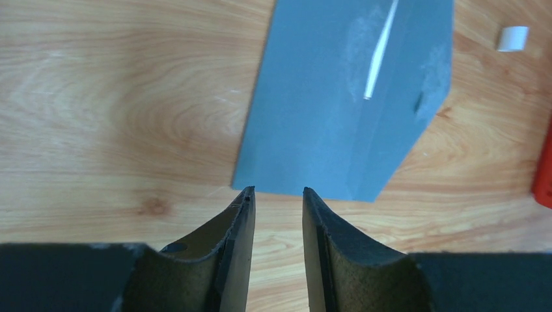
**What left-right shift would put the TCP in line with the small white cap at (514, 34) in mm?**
right 226 millimetres

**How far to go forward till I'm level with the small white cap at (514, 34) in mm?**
183 millimetres

